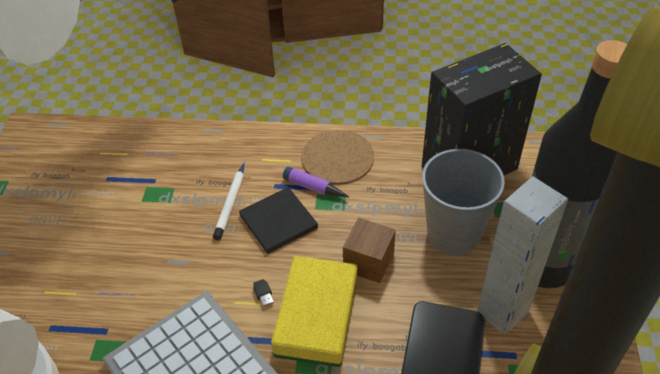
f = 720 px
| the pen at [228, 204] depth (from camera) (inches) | 35 |
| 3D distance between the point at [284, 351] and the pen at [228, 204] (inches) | 9 |
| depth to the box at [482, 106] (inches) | 31 |
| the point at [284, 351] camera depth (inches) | 29 |
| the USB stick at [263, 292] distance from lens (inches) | 31 |
